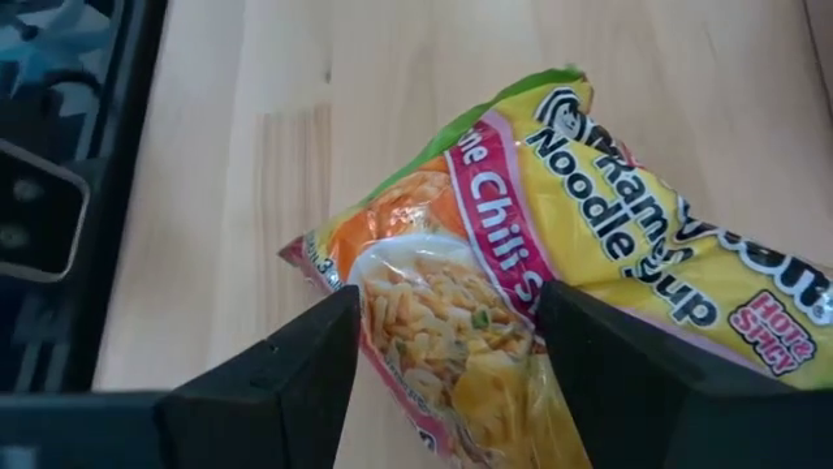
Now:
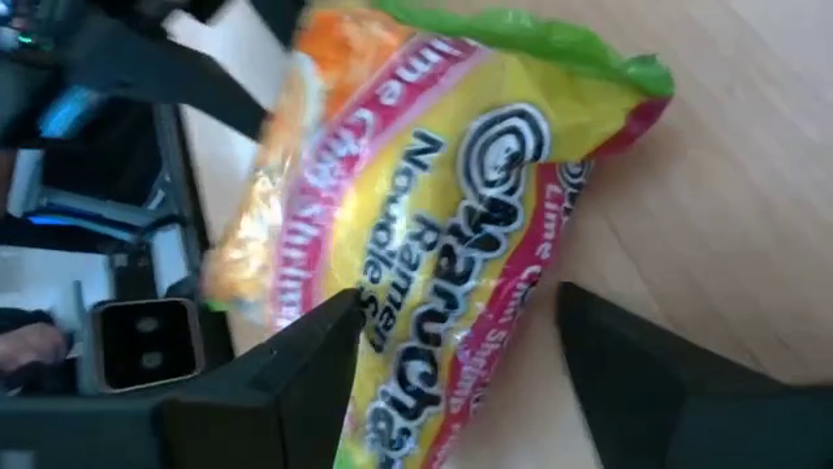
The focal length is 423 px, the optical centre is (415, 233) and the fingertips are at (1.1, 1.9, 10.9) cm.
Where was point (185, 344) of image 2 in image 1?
[66, 236]
